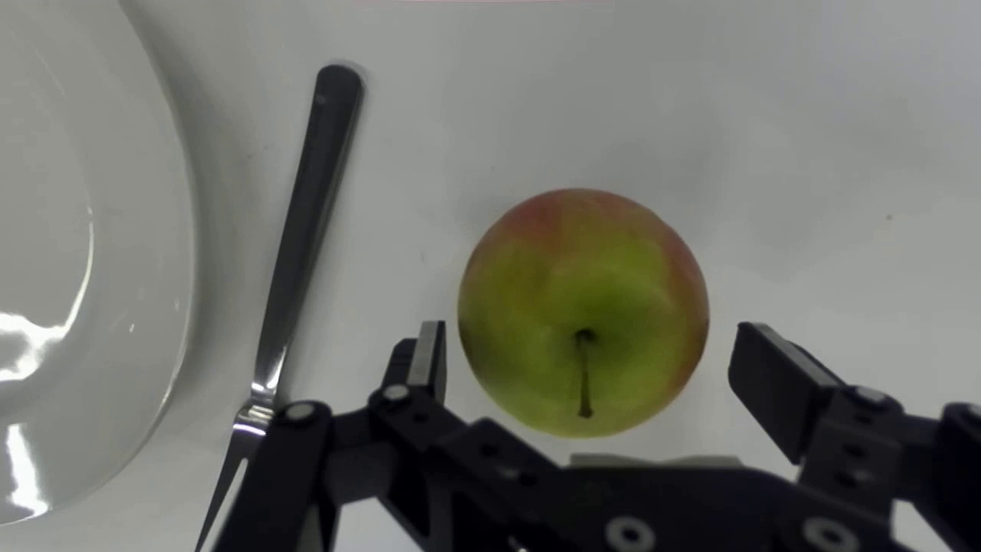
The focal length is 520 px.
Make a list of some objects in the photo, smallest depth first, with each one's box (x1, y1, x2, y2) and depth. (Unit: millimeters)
1. green red apple: [458, 189, 709, 437], 124 mm
2. white plate: [0, 2, 195, 524], 179 mm

